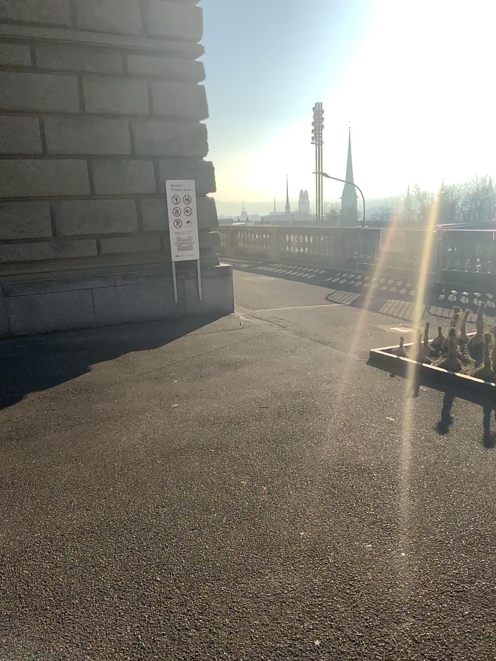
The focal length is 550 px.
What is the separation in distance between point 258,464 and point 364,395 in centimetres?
147

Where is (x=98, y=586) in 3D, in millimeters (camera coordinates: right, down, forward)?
(-618, 1093, 2281)

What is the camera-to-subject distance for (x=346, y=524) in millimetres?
2674

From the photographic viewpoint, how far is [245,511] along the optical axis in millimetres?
2824

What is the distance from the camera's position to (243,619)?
2.06 m

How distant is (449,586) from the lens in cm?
222

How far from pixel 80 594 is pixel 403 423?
1.94 meters

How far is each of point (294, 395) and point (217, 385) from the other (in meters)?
0.71

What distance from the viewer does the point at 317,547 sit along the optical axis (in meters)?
2.49

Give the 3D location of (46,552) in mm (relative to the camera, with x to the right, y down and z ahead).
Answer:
(-922, 1055, 2525)

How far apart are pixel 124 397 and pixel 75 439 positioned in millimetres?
834

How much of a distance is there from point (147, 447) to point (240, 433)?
0.64 metres

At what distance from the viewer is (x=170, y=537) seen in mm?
2604

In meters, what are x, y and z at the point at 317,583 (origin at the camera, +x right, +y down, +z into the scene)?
(0.29, 1.07, 2.25)

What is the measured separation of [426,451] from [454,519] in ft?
2.59

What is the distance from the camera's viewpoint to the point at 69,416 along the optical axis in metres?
4.21

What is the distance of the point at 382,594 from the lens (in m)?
2.18

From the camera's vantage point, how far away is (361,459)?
3.37 meters
